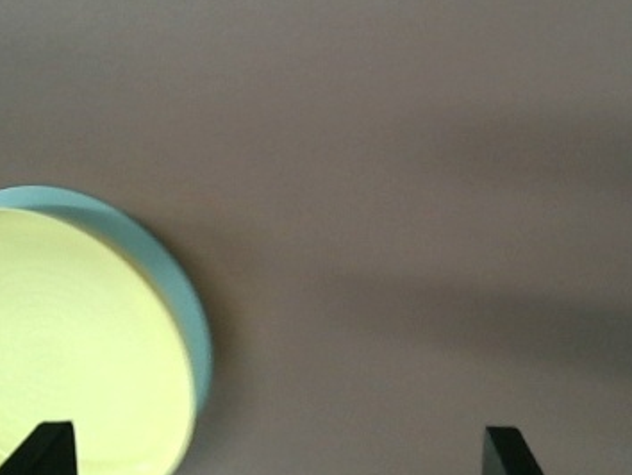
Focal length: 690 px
Operator: Could you work out the distance between pixel (x=247, y=293) and the yellow plate @ (x=25, y=350)? Use mm.
Robot: 124
Operator: Could you work out the distance between pixel (x=575, y=191) and pixel (x=141, y=416)? Use mm.
Robot: 250
Operator: Could you work out the distance between pixel (x=588, y=381) and pixel (x=163, y=102)? Use mm.
Robot: 252
Operator: Could you work out the distance between pixel (x=59, y=399) and pixel (x=259, y=83)? Use mm.
Robot: 206
